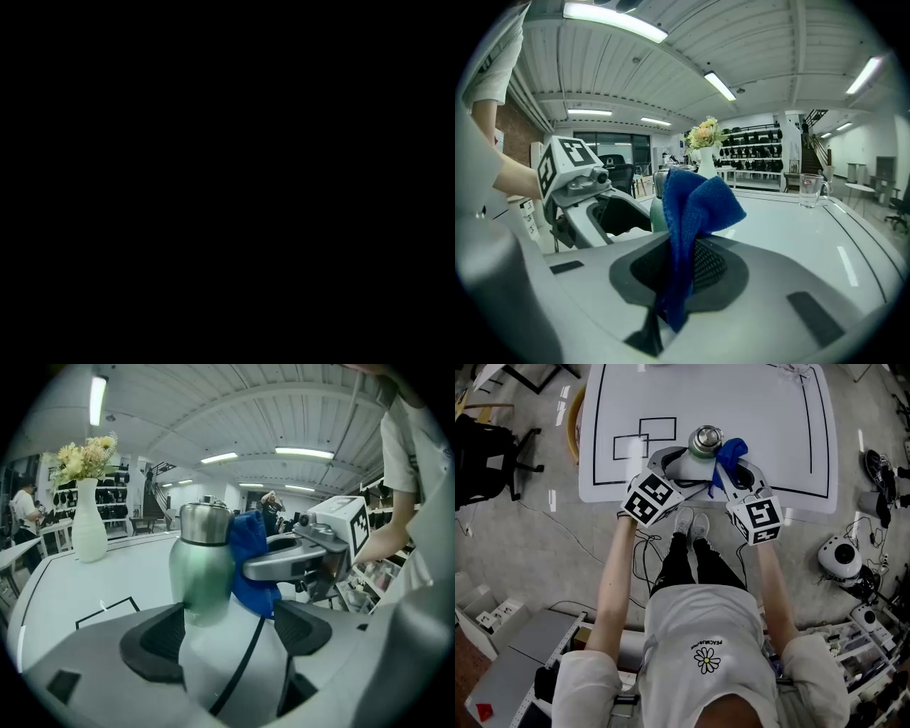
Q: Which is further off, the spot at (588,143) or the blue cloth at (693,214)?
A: The spot at (588,143).
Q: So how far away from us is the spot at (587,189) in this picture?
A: 11 centimeters.
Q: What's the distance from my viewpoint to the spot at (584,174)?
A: 12 centimeters.
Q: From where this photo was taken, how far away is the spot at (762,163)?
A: 276 centimeters.
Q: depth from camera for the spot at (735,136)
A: 307 centimeters.
